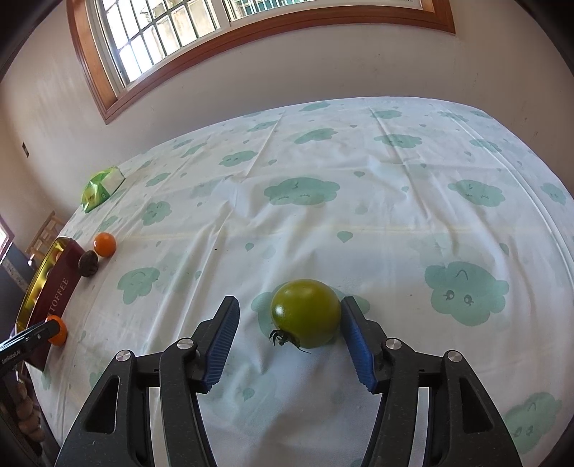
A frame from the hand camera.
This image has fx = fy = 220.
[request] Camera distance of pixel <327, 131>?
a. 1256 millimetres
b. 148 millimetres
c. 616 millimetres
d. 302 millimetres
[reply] d
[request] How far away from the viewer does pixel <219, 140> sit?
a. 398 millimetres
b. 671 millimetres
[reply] a
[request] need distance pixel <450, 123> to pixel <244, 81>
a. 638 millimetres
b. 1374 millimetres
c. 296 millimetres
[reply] a
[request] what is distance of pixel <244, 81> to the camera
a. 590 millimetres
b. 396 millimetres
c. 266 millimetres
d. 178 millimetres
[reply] a
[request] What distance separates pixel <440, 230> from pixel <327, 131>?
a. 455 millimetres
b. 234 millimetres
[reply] b
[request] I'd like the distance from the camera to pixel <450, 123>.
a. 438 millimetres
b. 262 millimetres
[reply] b
